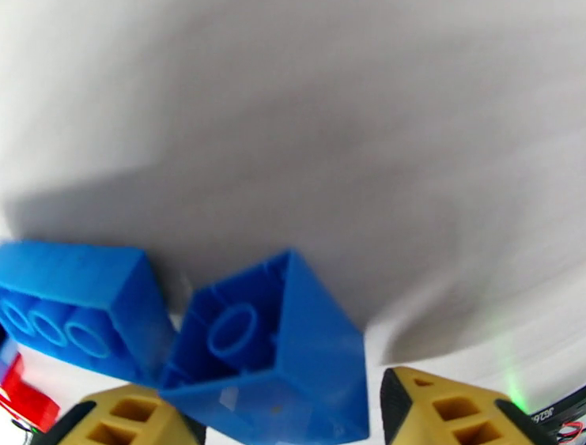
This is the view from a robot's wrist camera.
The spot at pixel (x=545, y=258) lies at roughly 6.8 centimetres from the camera.
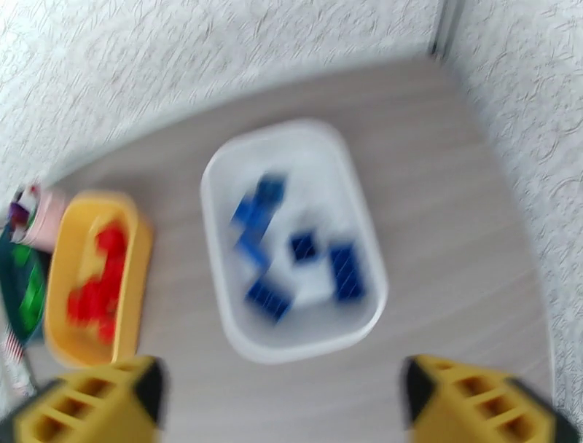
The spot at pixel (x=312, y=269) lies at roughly 35.7 centimetres from the camera.
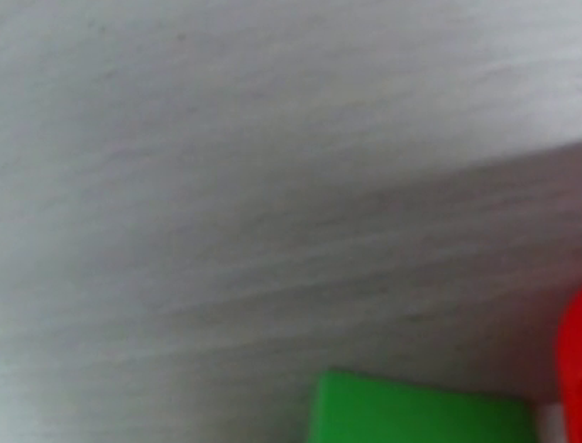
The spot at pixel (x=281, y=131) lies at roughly 7.0 centimetres from the camera.
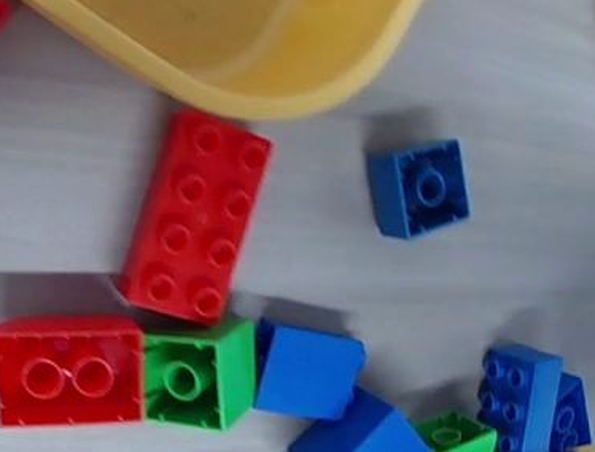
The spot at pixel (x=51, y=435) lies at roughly 21.3 centimetres from the camera.
